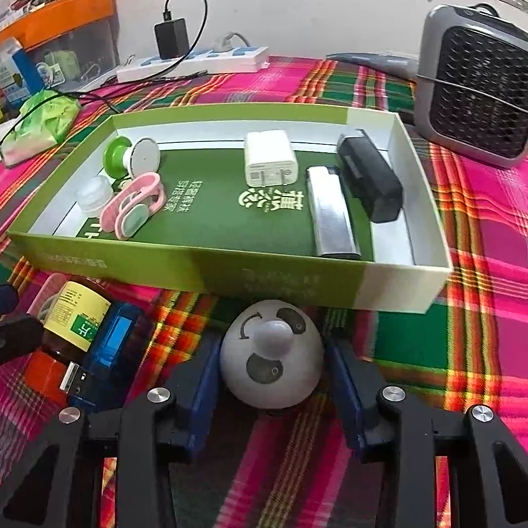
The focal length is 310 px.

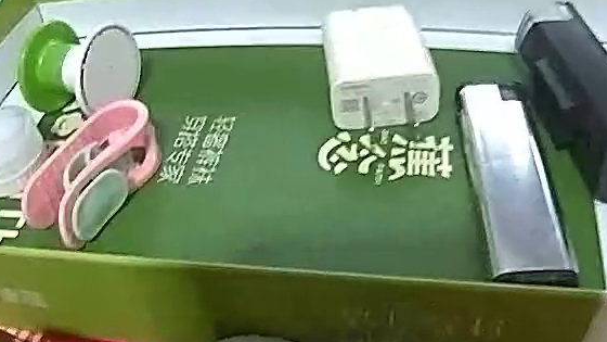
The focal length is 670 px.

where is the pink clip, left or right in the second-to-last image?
left
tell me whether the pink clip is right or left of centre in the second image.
left
